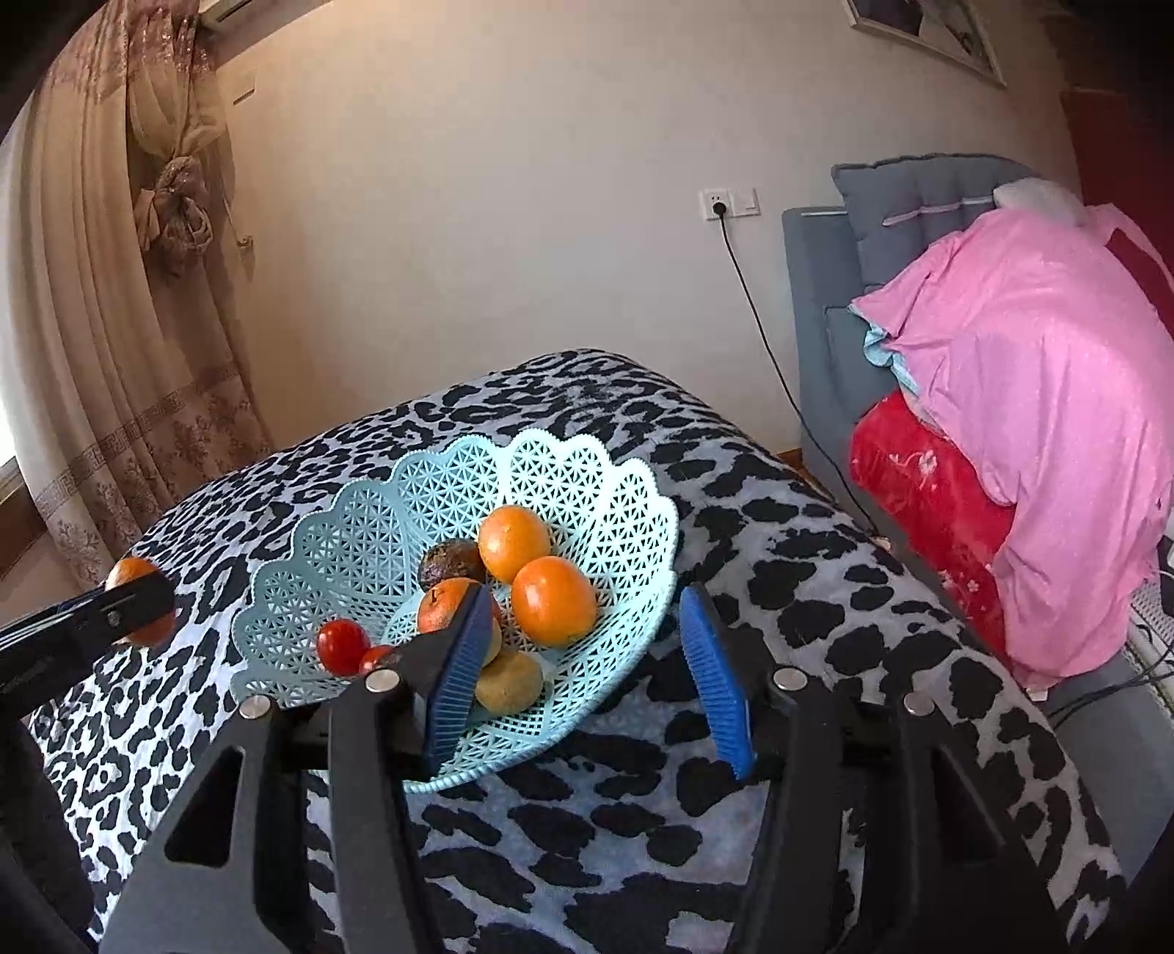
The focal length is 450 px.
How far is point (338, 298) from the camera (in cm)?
107.1
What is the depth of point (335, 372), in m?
1.167
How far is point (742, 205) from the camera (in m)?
1.066
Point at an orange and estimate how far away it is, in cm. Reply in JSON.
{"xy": [552, 597], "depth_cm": 18.5}
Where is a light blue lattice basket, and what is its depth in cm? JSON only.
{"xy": [356, 555], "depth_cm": 24.7}
